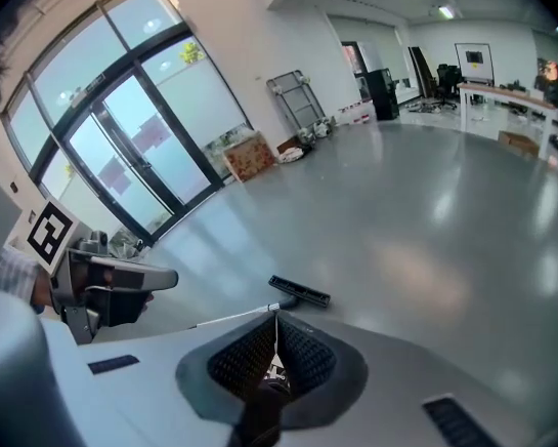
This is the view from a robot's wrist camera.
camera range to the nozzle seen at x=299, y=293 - 52.6 cm.
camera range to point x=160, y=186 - 195.8 cm.
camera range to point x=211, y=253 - 110.5 cm.
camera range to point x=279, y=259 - 76.7 cm.
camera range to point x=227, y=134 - 215.5 cm.
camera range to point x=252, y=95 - 187.5 cm.
